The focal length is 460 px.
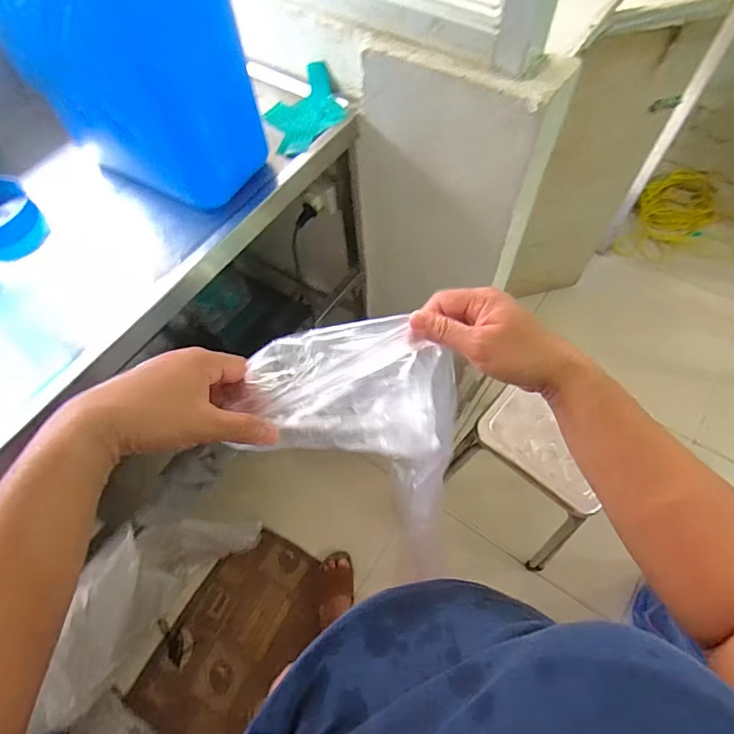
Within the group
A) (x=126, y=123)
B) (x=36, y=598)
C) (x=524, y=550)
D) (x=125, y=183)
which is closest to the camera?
(x=36, y=598)

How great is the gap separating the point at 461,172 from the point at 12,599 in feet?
2.48

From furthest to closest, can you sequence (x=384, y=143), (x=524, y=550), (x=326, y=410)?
(x=524, y=550) → (x=384, y=143) → (x=326, y=410)

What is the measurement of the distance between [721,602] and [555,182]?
1.16m

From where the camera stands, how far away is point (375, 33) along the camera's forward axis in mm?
688

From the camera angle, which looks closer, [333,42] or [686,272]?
[333,42]

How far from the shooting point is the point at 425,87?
0.67 meters

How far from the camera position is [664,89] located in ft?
3.34

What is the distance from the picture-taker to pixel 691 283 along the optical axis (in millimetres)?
1717

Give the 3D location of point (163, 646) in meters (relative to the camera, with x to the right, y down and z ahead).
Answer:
(-0.525, 0.719, 1.193)

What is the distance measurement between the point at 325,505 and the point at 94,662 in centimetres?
65.2

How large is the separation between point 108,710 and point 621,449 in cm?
136.1

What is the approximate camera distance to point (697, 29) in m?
0.91

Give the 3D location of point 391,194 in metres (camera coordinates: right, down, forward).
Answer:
(0.048, -0.338, 0.907)

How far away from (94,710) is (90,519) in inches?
46.62

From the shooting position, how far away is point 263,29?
2.694 feet

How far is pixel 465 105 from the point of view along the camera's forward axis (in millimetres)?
659

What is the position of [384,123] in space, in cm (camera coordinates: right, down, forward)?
(2.8, -40.2, 76.3)

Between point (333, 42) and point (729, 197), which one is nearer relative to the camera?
point (333, 42)

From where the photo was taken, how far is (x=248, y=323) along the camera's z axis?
1288 mm

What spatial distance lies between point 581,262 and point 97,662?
1631 millimetres

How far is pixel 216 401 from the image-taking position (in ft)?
1.24

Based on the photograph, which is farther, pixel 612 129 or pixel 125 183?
pixel 612 129
